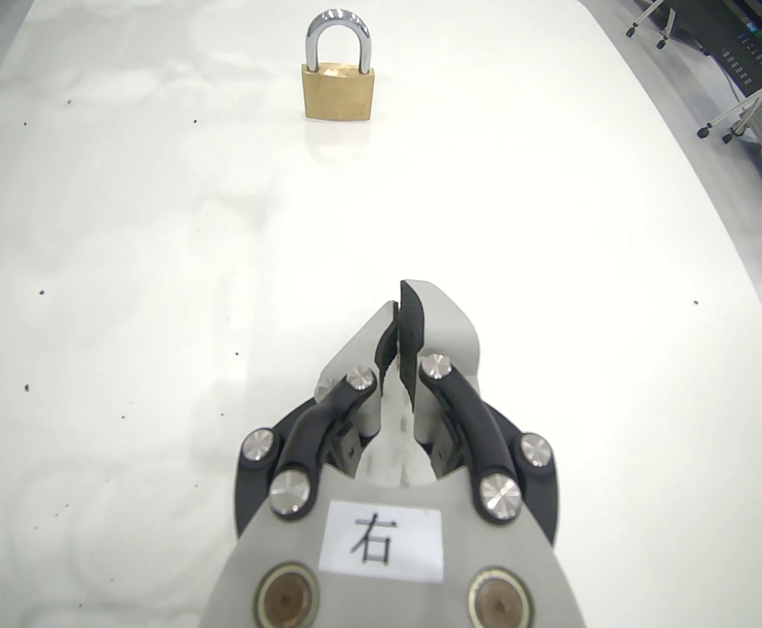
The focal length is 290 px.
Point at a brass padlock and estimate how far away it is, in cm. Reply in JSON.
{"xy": [337, 90], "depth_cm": 18.4}
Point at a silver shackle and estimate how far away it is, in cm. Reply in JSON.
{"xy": [334, 16], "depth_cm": 15.9}
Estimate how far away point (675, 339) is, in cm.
18.6
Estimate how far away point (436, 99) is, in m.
0.222
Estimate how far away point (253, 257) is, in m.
0.160
